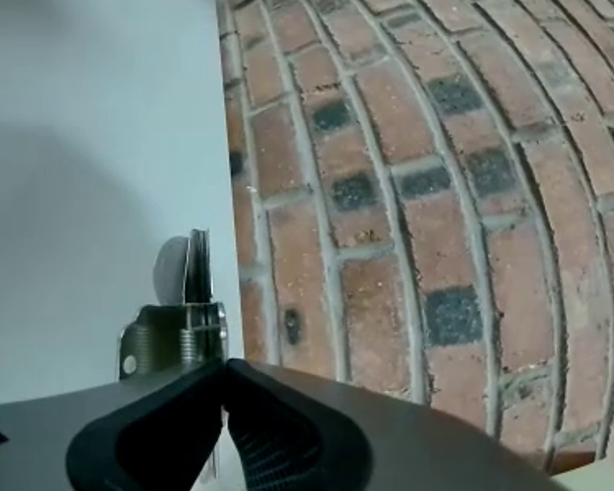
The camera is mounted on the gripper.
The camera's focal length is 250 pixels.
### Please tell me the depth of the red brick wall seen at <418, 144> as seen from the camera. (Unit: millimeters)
210 millimeters

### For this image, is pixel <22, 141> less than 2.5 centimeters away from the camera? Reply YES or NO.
NO

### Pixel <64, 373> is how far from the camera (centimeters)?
6.9 centimeters

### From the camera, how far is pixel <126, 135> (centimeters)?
12.5 centimeters

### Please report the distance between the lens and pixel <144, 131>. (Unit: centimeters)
14.2 centimeters

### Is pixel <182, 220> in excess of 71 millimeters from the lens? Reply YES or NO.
YES

